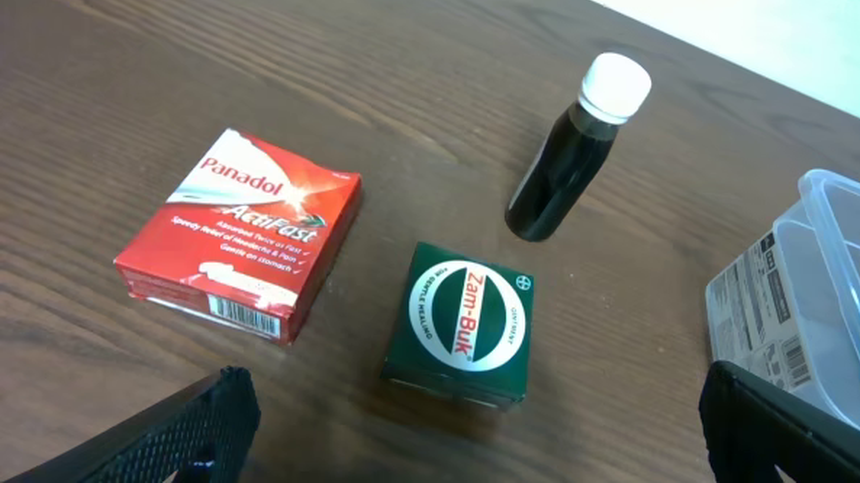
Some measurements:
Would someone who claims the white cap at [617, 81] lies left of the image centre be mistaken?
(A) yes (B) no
A
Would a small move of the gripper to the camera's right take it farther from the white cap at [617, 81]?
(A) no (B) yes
A
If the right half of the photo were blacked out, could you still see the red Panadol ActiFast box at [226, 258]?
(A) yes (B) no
A
